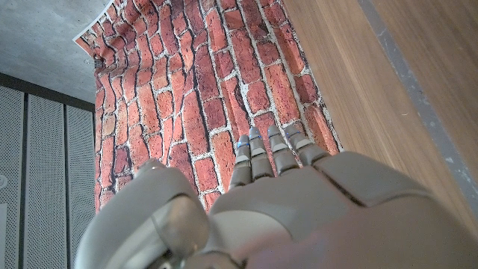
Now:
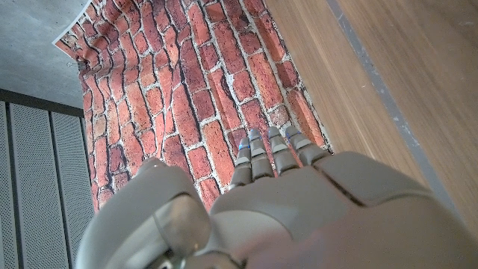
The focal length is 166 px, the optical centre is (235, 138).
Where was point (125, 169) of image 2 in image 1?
[130, 172]
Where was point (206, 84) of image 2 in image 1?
[219, 92]
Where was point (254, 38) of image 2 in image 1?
[272, 48]
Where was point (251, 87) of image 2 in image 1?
[266, 99]
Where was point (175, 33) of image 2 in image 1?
[191, 37]
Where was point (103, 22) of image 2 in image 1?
[122, 23]
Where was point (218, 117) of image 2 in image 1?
[229, 128]
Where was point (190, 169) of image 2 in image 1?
[196, 180]
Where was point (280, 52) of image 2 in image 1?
[299, 65]
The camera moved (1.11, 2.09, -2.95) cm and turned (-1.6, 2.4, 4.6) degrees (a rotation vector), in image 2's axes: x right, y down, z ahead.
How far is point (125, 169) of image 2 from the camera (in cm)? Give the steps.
Same point in image 1: (130, 172)
Lens distortion: small
Corrected for the turn = (130, 172) rotated by (1.6, -2.4, -4.6) degrees = (124, 177)
Parallax in y = 177 - 169 = 8 px, too small to triangulate
Depth by eye ≈ 60.4 cm
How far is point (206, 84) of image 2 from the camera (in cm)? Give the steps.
Same point in image 1: (219, 92)
Lens distortion: small
Corrected for the turn = (219, 92) rotated by (1.6, -2.4, -4.6) degrees = (208, 88)
Parallax in y = 88 - 84 = 4 px, too small to triangulate
Depth by eye ≈ 53.8 cm
